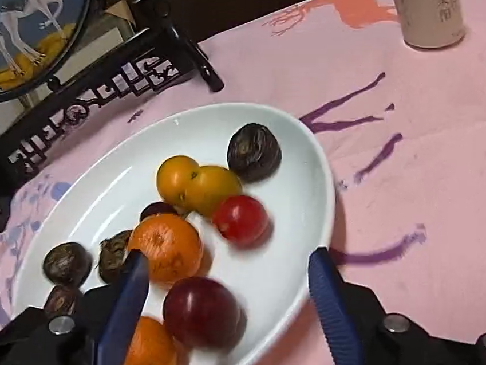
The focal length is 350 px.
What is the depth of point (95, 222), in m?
0.301
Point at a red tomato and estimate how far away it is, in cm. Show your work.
Location: (240, 218)
Endpoints: (223, 201), (260, 238)
Size in pixels = sqrt((260 - 223)^2 + (238 - 201)^2) = 52 px
True size ≈ 3.0 cm
Distance = focal length * true size / size in pixels = 350 * 3.0 / 52 = 20.2 cm
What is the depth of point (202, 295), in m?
0.157
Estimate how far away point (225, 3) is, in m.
1.034
